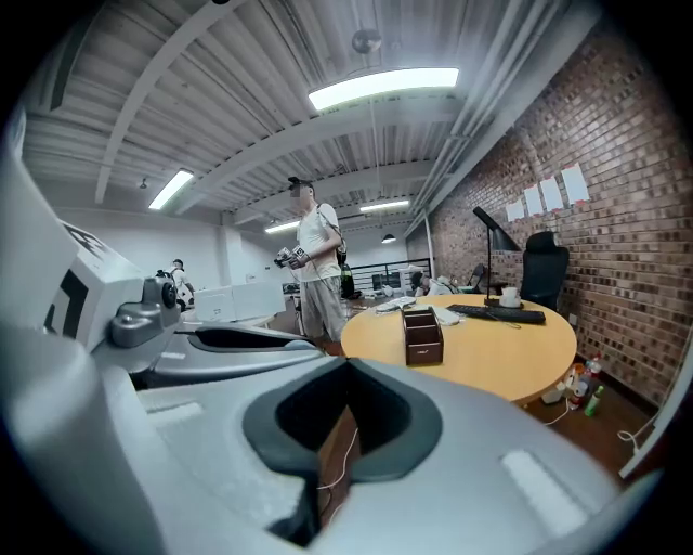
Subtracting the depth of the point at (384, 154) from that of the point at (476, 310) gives -7 feet.
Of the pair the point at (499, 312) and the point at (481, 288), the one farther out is the point at (481, 288).
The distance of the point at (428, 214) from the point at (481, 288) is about 10 feet.
